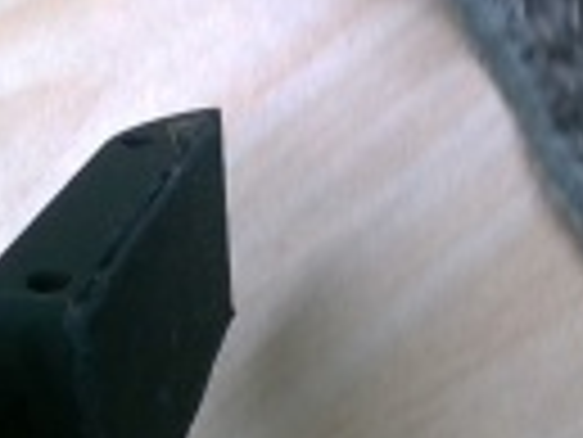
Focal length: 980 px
Q1. What's the z-distance of the spot at pixel [431, 42] from the camera? [cm] Number only.
A1. 12.4

Q2. Depth estimate for the spot at pixel [341, 60], please. [cm] Number only.
A2. 12.6

Q3. From this vantage point, how far off is the spot at pixel [273, 191]? [cm] Number only.
A3. 12.3

Q4. camera to the spot at pixel [173, 142] distance pls
[cm] Number only.
A4. 9.0

Q5. Which one is closer to the lens, the spot at pixel [15, 115] or the spot at pixel [142, 259], in this image?
A5. spot at pixel [142, 259]

Q6. Tell me the distance between the camera and the spot at pixel [110, 286]. [cm] Number only.
A6. 7.3

